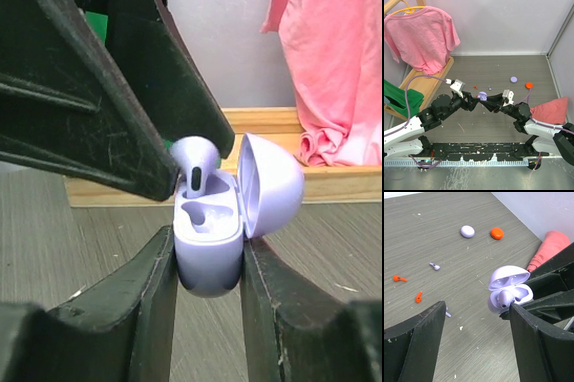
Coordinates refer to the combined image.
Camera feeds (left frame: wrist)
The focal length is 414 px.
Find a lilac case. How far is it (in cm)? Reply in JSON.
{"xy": [209, 257], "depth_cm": 11.4}
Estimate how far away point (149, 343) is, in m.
0.08
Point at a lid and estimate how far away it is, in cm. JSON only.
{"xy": [270, 187], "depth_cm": 11.2}
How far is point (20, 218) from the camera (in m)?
0.57
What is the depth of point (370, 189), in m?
0.57
